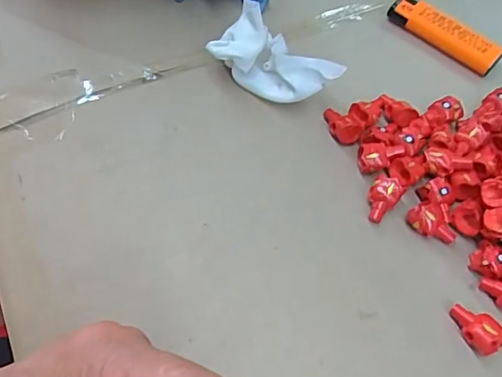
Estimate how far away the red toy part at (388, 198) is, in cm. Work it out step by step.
Opposite edges: (400, 182), (368, 219)
Physical size ≈ 2.7 cm
Apparent size = √((400 − 368)² + (219 − 182)²) = 49 px
Focal length ≈ 510 px
Distance = focal length × physical size ÷ apparent size = 510 × 2.7 ÷ 49 = 28.1 cm
